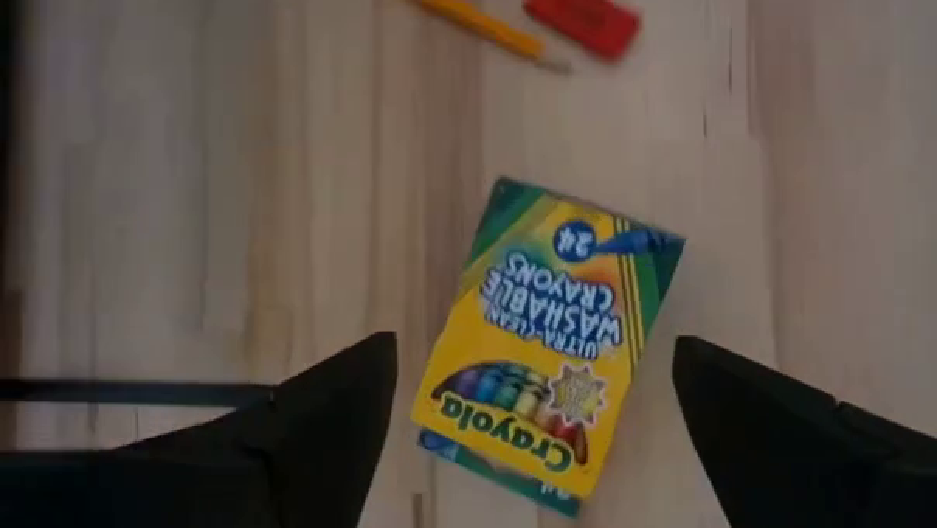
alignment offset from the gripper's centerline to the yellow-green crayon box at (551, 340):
right 0.01 m, down 0.03 m
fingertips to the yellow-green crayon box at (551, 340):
0.07 m
